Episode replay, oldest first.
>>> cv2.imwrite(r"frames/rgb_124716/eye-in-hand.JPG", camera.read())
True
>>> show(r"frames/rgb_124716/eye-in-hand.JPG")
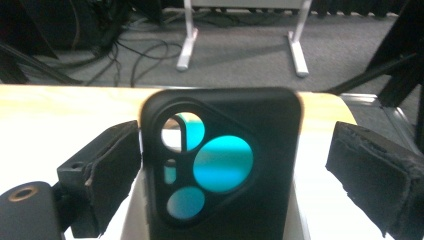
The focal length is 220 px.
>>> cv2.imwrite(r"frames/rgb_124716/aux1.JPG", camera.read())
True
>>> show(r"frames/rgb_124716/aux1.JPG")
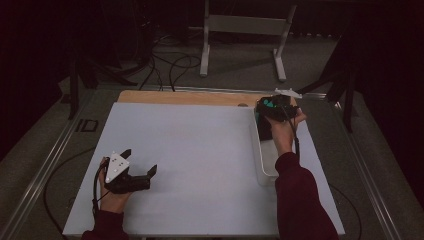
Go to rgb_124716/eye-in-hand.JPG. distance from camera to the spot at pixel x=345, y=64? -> 4.6 feet
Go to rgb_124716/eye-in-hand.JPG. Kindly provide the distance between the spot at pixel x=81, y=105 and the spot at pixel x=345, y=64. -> 5.1 feet
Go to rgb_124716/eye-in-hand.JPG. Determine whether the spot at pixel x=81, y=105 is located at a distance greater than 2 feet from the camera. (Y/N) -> N
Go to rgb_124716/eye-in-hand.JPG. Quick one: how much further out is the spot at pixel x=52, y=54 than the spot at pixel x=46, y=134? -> 3.2 feet
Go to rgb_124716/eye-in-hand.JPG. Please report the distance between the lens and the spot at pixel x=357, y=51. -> 4.9 feet
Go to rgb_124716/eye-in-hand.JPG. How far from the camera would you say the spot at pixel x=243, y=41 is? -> 5.2 feet
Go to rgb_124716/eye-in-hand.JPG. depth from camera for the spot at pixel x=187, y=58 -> 4.6 feet
